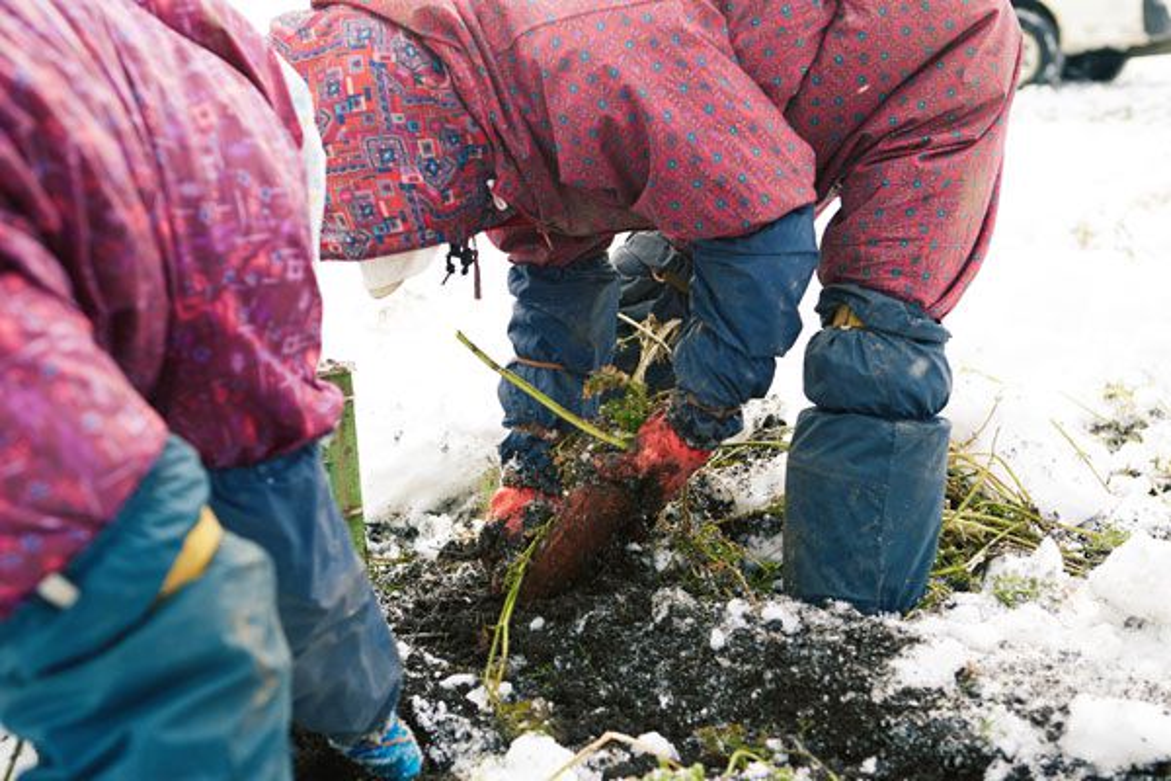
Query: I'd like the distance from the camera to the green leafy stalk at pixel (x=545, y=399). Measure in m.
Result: 2.02
